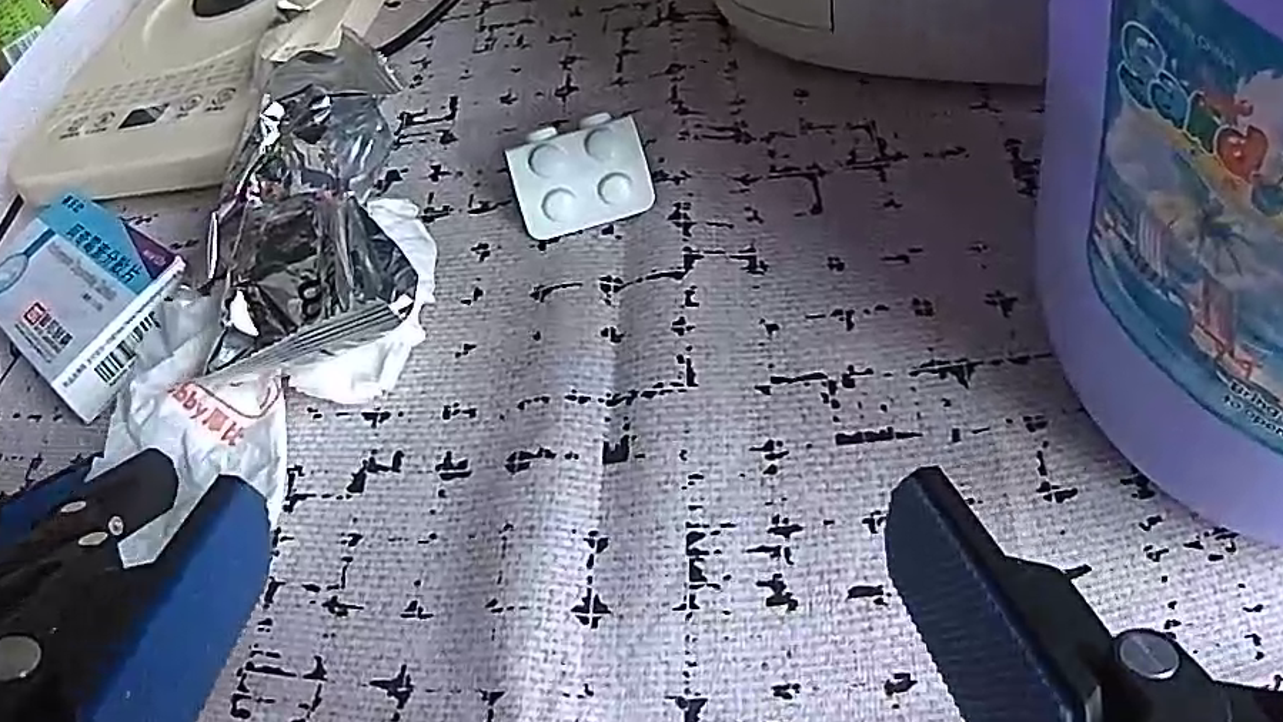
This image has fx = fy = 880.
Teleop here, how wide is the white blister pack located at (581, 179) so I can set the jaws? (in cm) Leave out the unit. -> 4.2
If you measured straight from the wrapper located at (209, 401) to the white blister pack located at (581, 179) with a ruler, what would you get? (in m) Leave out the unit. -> 0.132
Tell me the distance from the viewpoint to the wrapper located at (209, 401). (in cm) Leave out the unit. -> 24.0
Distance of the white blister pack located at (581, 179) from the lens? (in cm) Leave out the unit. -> 27.0
